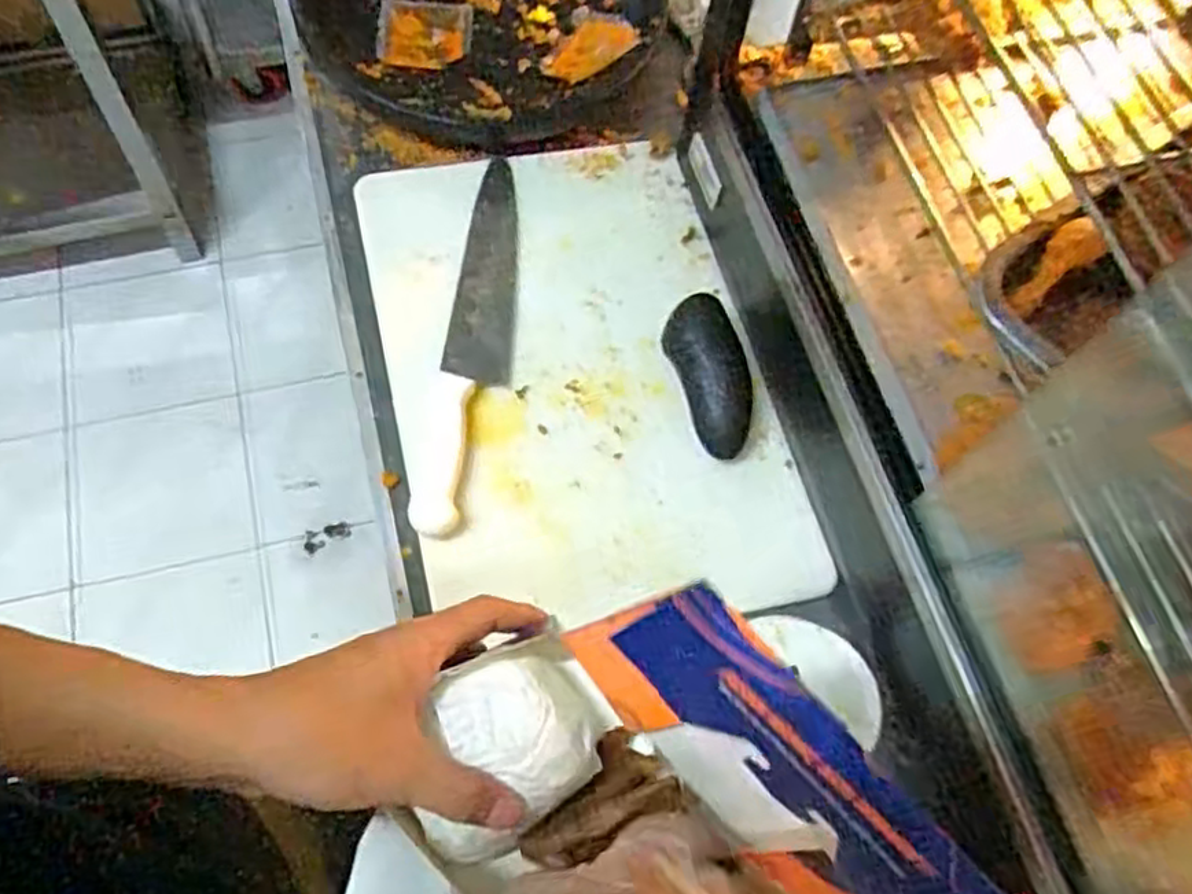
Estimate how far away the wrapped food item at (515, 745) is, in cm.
39.7
